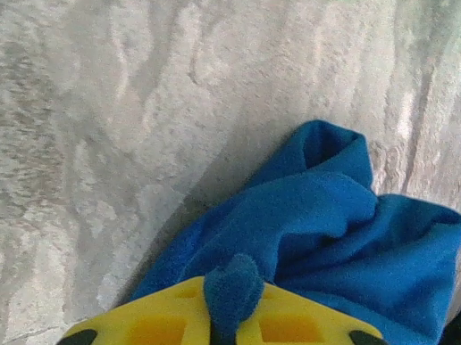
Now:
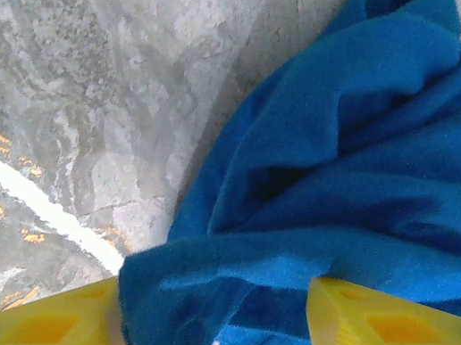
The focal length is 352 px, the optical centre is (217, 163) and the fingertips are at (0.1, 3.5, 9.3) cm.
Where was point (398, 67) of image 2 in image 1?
[328, 216]
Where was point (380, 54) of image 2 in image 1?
[315, 205]
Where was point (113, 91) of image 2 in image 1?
[56, 213]
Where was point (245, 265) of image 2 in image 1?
out of view
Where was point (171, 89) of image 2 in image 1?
[119, 210]
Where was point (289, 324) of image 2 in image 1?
out of view
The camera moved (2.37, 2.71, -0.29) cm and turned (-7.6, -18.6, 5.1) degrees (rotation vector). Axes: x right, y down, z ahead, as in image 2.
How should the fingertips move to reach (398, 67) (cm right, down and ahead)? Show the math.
Match in image 1: (328, 216)
Lens distortion: small
Without the rotation = (328, 216) rotated by (7.6, 18.6, -5.1) degrees = (475, 156)
Disparity in y = 156 − 67 = 89 px
Pixels from centre = 156 − 163 = -7 px
Depth = (focal length × move down − pixels from centre × move ahead) / disparity = (352 × 2.71 − (-7) × (-0.29)) / 89 = (953.92 − 2.03) / 89 = 951.89 / 89 = 10.7 cm
Right of the camera = (x − centre x) × depth / focal length = (398 − 217) × 10.7 / 352 = 5.5 cm
Down from the camera = (y − centre y) × depth / focal length = (67 − 163) × 10.7 / 352 = -2.9 cm
Offset = (right, down, depth) − fingertips = (5.5, -2.9, 10.7) − (0.1, 3.5, 9.3) = (5.4, -6.4, 1.4) cm
Between the fingers? no
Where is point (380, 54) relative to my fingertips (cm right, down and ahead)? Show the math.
Match in image 1: (315, 205)
Lens distortion: small
Without the rotation = (315, 205) rotated by (7.6, 18.6, -5.1) degrees = (457, 145)
Disparity in y = 145 − 54 = 91 px
Pixels from centre = 145 − 163 = -18 px
Depth = (focal length × move down − pixels from centre × move ahead) / disparity = (352 × 2.71 − (-18) × (-0.29)) / 91 = (953.92 − 5.22) / 91 = 948.7 / 91 = 10.4 cm
Right of the camera = (x − centre x) × depth / focal length = (380 − 217) × 10.4 / 352 = 4.8 cm
Down from the camera = (y − centre y) × depth / focal length = (54 − 163) × 10.4 / 352 = -3.2 cm
Offset = (right, down, depth) − fingertips = (4.8, -3.2, 10.4) − (0.1, 3.5, 9.3) = (4.7, -6.7, 1.1) cm
Between the fingers? no
